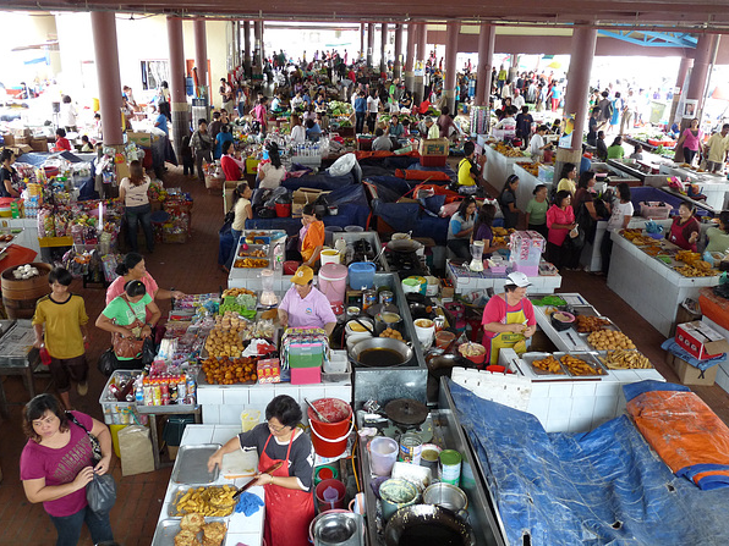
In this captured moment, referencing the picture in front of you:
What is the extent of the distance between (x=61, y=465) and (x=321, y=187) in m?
7.69

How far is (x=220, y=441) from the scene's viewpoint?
4860 millimetres

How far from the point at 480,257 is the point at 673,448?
3.53 meters

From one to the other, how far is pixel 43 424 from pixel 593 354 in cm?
482

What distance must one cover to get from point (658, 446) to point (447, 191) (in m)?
7.18

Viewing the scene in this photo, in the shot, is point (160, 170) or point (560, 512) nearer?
point (560, 512)

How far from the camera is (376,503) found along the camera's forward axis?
4349mm

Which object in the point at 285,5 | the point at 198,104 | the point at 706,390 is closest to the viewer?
the point at 706,390

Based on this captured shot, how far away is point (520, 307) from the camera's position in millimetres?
6182

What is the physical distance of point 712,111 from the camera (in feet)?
93.5

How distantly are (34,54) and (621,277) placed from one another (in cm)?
2796

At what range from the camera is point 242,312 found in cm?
621

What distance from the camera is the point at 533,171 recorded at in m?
13.4

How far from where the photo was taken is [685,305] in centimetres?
803

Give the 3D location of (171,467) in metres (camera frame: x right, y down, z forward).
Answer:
(-1.73, 1.75, 5.63)

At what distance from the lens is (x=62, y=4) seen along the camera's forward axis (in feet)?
29.3

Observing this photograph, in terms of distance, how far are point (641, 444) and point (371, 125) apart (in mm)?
17157

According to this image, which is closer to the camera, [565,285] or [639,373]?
[639,373]

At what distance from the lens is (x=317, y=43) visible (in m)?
69.9

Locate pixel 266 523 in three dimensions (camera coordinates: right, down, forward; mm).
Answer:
(-679, 1729, 4327)

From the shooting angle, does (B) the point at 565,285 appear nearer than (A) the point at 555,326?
No

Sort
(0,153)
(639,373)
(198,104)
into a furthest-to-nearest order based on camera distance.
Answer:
(198,104)
(0,153)
(639,373)

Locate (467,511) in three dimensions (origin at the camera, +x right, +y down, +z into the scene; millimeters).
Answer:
(716, 1654, 4370)
